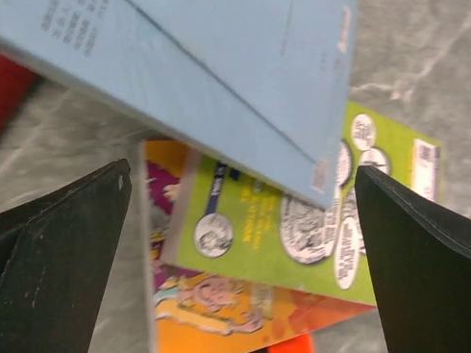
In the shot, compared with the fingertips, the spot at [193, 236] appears lower.
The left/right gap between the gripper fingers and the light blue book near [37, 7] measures 45 mm left.
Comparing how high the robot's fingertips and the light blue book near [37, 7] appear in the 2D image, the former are lower.
